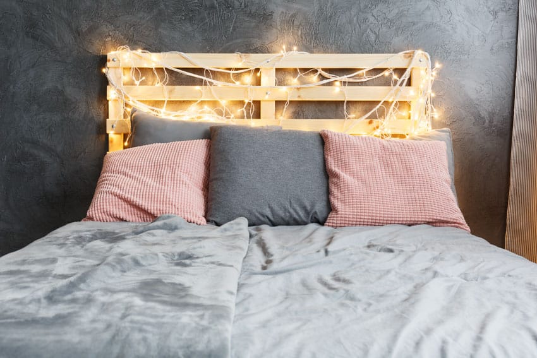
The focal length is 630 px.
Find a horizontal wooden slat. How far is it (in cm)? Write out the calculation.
Position in the image: (262, 59)
Edge pixels: (108, 59), (426, 62)
Size in pixels = sqrt((426 - 108)^2 + (62 - 59)^2) = 318 px
Physical size: about 139.7 cm
Distance = focal length * physical size / size in pixels = 630 * 139.7 / 318 = 276.8 cm
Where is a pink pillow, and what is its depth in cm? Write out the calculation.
Position in the image: (389, 182)
Edge pixels: (326, 166), (455, 199)
Size in pixels = sqrt((455 - 326)^2 + (199 - 166)^2) = 133 px
Physical size: about 48.5 cm
Distance = focal length * physical size / size in pixels = 630 * 48.5 / 133 = 229.7 cm
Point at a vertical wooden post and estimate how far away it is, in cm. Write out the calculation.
Position in the image: (115, 109)
Edge pixels: (115, 67), (115, 150)
Size in pixels = 150 - 67 = 83 px
Physical size: about 36.5 cm
Distance = focal length * physical size / size in pixels = 630 * 36.5 / 83 = 277.0 cm
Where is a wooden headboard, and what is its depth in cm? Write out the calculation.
Position in the image: (272, 88)
Edge pixels: (108, 86), (429, 91)
Size in pixels = sqrt((429 - 108)^2 + (91 - 86)^2) = 321 px
Physical size: about 141.4 cm
Distance = focal length * physical size / size in pixels = 630 * 141.4 / 321 = 277.5 cm
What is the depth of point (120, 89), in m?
2.73
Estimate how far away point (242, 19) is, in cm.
278.8
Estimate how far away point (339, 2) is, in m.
2.79
